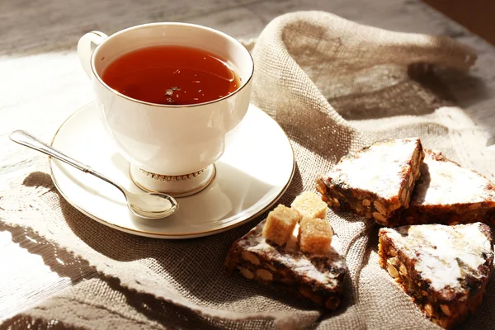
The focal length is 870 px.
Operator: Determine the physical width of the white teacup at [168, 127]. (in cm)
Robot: 10.0 cm
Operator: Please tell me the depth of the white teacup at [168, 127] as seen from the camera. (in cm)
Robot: 47.5 cm
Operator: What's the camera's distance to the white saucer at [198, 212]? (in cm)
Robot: 50.5 cm
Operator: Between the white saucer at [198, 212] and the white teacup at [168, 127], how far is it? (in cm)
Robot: 5.9 cm
